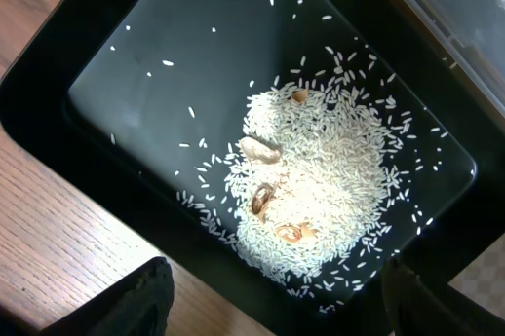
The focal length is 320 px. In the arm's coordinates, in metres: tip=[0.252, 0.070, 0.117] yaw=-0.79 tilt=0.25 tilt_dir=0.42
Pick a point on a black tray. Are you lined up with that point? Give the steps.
Black tray: pixel (122, 174)
Spot straight below the gripper: (258, 171)
Error right in the image ≈ -0.090 m
Error up in the image ≈ -0.001 m
Image right, in the arm's axes = (cos(yaw), sin(yaw)) = (cos(-0.79), sin(-0.79)) = (0.704, -0.710)
Image up, in the arm's axes = (-sin(yaw), cos(yaw)) = (0.710, 0.704)
Move = error right · image right + error up · image up = -0.090 · (0.704, -0.710) + (-0.001) · (0.710, 0.704) = (-0.064, 0.063) m
Goal = tip + move = (0.252, 0.070) + (-0.064, 0.063) = (0.188, 0.133) m
Distance to move = √((-0.064)² + 0.063²) = 0.090 m
Lined up (within 0.02 m)? 0.090 ≥ 0.02, so no
